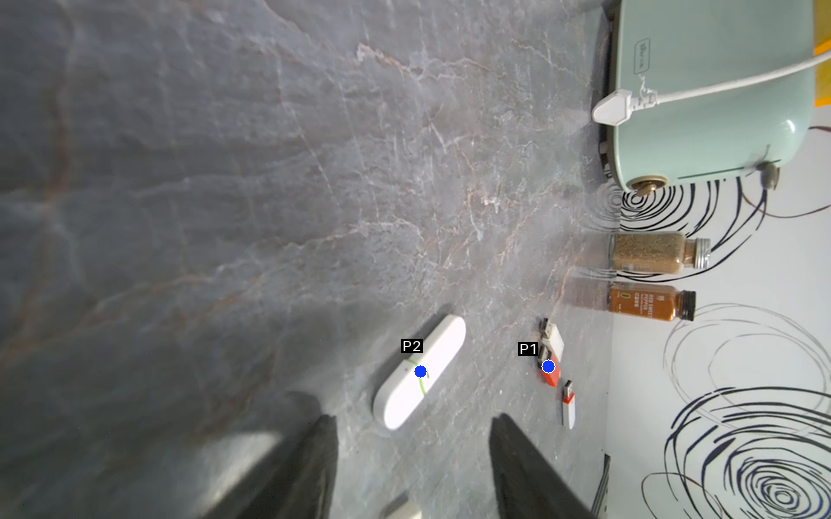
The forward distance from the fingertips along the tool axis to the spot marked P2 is 1 inch.
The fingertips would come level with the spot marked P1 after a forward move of 5 inches.
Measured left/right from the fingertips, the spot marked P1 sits 5 inches to the right.
